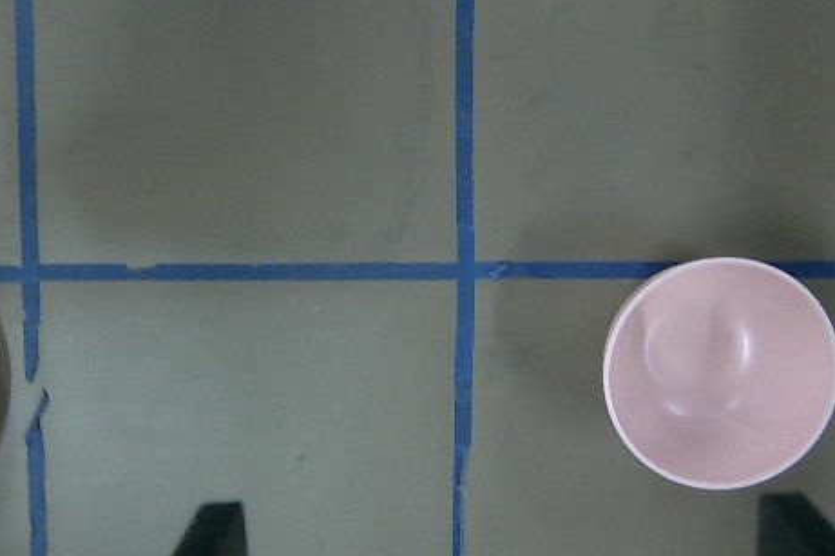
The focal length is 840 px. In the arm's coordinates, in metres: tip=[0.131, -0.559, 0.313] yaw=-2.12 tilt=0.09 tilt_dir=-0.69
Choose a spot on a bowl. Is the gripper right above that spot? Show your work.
Bowl: pixel (721, 372)
Spot straight below the gripper: (455, 308)
Gap right in the picture ~ 0.148 m
Gap up in the picture ~ -0.038 m
Picture right, in the arm's axes = (cos(yaw), sin(yaw)) = (cos(-2.12), sin(-2.12)) = (-0.522, -0.853)
Picture up, in the arm's axes = (-sin(yaw), cos(yaw)) = (0.853, -0.522)
Move = gap right * picture right + gap up * picture up = 0.148 * (-0.522, -0.853) + (-0.038) * (0.853, -0.522) = (-0.110, -0.106) m
New position = tip + move = (0.131, -0.559) + (-0.110, -0.106) = (0.021, -0.665) m
Length of the move = sqrt((-0.110)**2 + (-0.106)**2) = 0.153 m
Lined up (within 0.02 m)? 0.153 >= 0.02, so no
